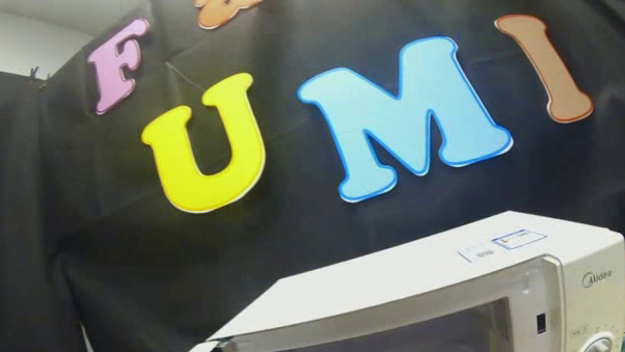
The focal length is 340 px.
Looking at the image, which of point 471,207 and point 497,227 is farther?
point 471,207

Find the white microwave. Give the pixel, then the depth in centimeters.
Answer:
(436,282), 23.8 centimeters

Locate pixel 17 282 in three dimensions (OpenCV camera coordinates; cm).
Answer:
(-77.4, 26.4, 60.0)

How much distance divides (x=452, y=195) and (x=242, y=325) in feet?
1.51

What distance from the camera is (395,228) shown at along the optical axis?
604 millimetres

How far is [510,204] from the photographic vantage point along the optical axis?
55.4cm

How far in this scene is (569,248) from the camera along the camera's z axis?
20.8 cm

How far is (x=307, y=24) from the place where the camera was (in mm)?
708

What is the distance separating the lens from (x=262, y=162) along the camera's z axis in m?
0.69

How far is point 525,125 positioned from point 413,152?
0.24 m

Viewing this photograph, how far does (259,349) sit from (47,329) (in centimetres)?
81.2

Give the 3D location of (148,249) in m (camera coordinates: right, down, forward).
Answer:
(-0.385, 0.185, 0.718)

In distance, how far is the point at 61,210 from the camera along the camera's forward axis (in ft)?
2.62

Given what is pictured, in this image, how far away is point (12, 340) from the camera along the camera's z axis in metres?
0.50

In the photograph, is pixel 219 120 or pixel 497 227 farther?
pixel 219 120

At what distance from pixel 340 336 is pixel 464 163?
0.47 metres

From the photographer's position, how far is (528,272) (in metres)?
0.21

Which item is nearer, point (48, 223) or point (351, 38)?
point (351, 38)
